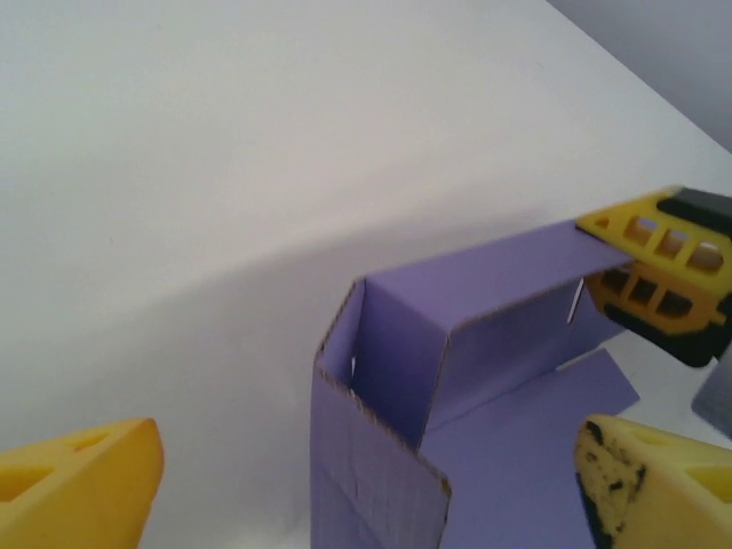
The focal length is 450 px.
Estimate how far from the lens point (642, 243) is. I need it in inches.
Maybe 7.2 inches.
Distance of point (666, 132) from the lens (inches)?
Roughly 19.5 inches from the viewpoint.
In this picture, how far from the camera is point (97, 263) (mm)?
It's roughly 216 millimetres from the lens.
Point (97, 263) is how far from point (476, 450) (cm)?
Approximately 20.7 centimetres.
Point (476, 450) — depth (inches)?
It's roughly 8.8 inches from the lens.
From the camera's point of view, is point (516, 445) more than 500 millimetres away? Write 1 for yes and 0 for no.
0
